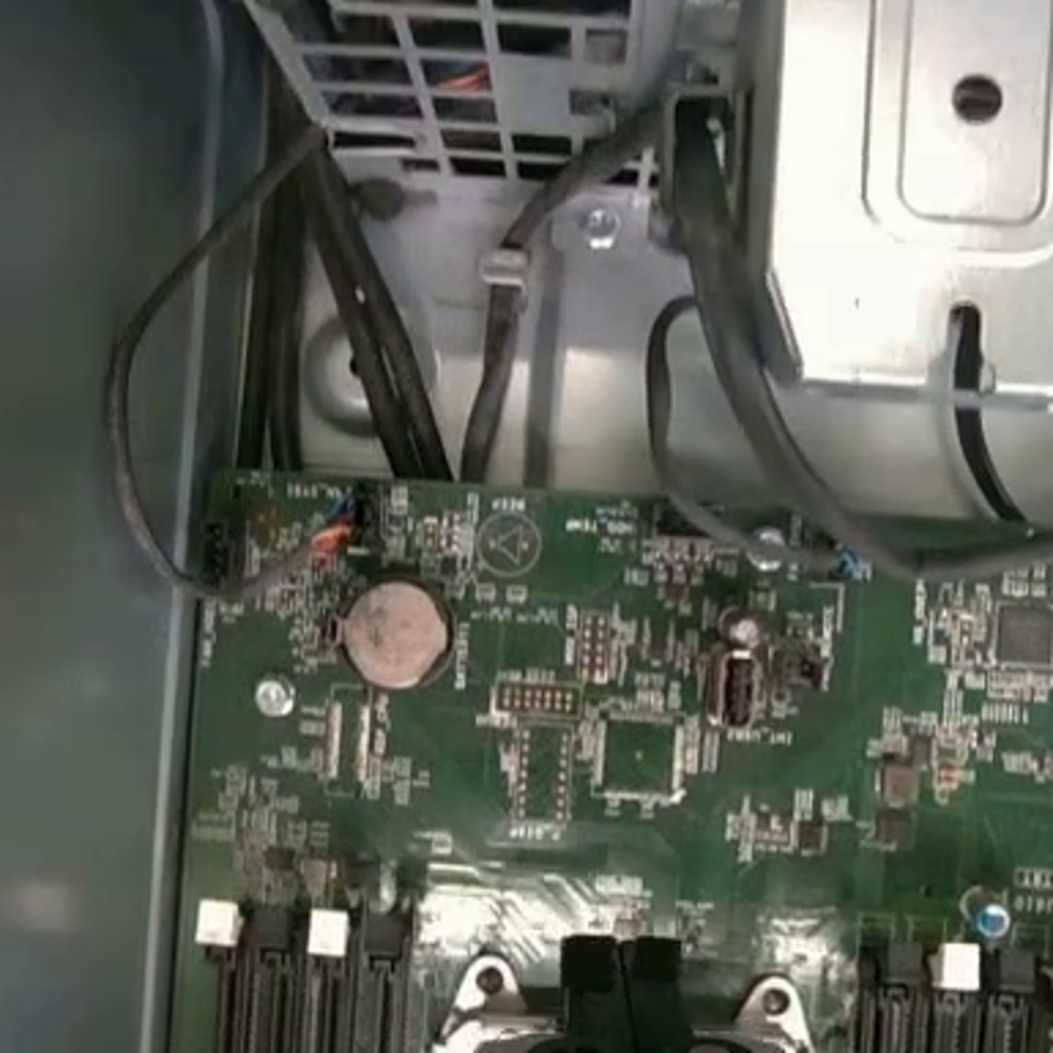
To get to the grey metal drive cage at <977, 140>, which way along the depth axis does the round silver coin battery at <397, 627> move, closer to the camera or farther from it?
closer
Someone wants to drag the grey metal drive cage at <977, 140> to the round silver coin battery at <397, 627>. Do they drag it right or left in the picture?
left
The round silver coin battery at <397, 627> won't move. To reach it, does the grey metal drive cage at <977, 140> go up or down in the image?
down
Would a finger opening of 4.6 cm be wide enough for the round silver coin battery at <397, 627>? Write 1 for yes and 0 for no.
1
